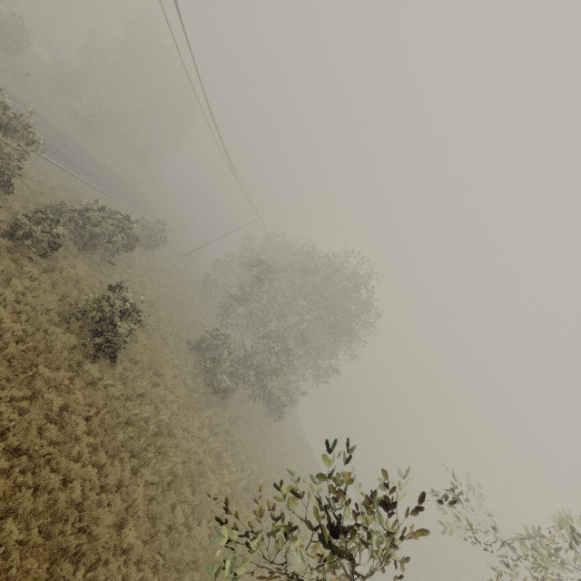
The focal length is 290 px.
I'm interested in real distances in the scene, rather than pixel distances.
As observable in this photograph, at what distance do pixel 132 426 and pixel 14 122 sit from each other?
1353cm

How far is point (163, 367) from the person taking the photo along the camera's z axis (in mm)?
16812

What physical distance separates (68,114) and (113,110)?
6.82 metres

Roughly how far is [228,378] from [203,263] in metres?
33.3

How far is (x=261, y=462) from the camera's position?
21031 millimetres

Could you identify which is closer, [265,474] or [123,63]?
[265,474]

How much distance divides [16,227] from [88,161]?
2051 centimetres

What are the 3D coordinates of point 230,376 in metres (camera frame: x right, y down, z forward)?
(-4.33, 6.15, 20.83)

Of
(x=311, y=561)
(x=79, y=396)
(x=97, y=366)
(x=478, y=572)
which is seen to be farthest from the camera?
(x=478, y=572)

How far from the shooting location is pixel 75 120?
32219mm

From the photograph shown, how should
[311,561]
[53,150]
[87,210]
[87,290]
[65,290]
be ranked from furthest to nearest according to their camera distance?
1. [53,150]
2. [311,561]
3. [87,210]
4. [87,290]
5. [65,290]

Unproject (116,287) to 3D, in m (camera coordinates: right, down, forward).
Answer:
(-7.45, -0.14, 12.45)

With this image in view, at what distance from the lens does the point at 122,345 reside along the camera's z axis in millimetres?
12414

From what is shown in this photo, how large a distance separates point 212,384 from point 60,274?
35.7 feet

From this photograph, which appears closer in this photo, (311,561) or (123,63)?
(311,561)

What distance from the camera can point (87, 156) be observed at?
1120 inches

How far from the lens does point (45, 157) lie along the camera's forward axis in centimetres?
2008

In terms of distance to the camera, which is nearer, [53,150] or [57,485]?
[57,485]
